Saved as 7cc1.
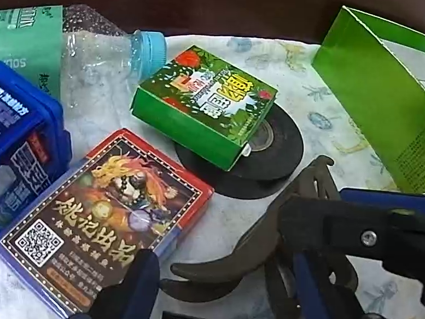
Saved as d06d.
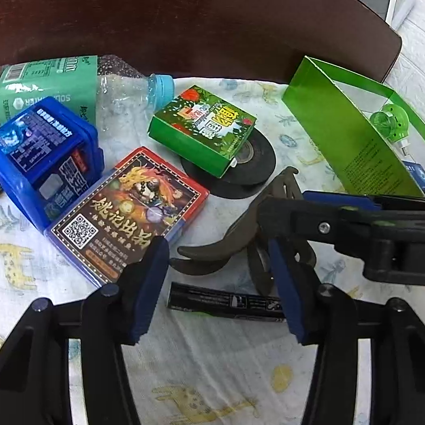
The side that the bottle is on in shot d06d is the left.
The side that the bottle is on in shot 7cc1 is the left.
